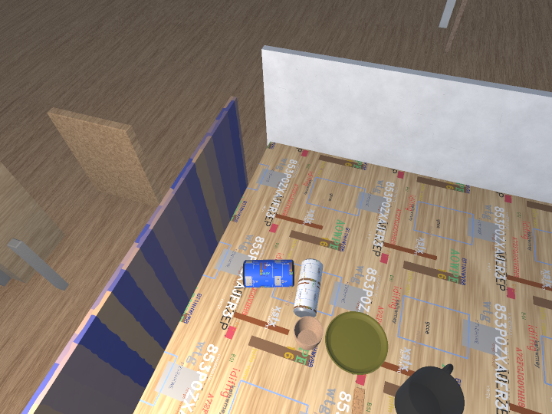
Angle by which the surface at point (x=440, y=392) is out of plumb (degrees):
1
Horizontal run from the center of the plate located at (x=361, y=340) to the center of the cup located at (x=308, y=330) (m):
0.11
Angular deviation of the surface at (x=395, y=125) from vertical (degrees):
0
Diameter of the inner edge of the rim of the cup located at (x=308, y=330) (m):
0.06
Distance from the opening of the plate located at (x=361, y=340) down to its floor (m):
0.01
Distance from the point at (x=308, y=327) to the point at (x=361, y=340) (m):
0.12
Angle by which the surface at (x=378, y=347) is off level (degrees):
3
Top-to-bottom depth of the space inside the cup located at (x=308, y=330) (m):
0.06
